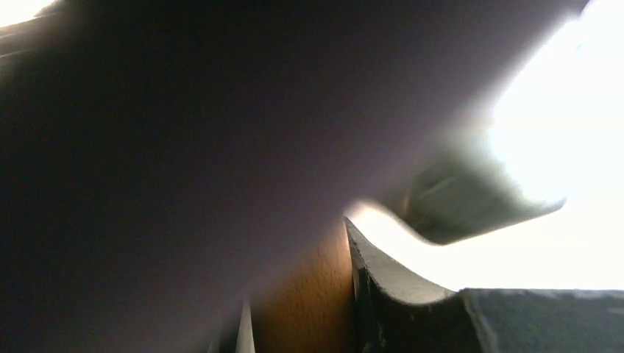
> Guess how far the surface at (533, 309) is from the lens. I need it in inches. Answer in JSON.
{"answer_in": 1.3}
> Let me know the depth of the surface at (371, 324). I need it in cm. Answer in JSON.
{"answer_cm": 7.2}
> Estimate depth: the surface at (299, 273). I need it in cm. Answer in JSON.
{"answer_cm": 8.9}
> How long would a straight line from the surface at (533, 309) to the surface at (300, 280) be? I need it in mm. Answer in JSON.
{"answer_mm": 63}
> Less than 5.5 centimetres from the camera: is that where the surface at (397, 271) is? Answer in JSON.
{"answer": false}
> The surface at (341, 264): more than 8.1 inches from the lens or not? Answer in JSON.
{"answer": false}
